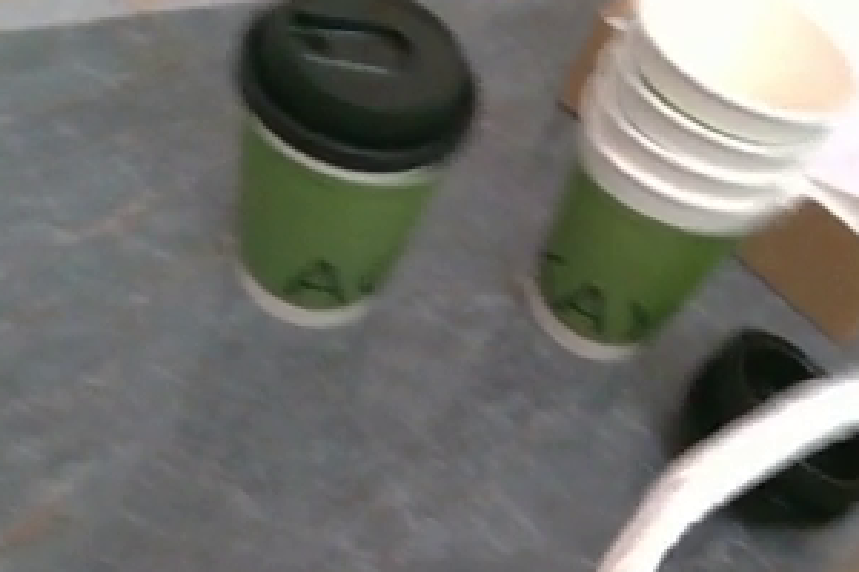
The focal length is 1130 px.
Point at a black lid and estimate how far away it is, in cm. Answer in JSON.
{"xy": [359, 75], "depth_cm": 38.2}
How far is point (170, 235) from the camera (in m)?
0.475
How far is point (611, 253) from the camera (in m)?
0.452
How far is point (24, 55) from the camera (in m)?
0.513
